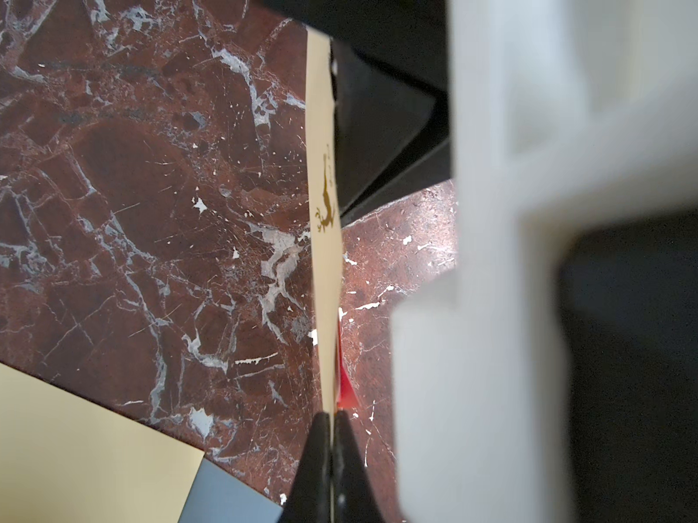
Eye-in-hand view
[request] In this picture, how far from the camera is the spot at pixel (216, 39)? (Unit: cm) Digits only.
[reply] 27.0
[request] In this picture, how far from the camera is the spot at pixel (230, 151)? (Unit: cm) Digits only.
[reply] 25.1
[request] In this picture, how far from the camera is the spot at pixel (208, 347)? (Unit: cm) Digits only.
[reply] 22.1
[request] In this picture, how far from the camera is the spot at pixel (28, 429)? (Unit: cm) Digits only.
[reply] 19.9
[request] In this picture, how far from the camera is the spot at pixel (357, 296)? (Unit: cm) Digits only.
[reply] 23.8
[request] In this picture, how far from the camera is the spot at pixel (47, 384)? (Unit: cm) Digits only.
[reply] 20.5
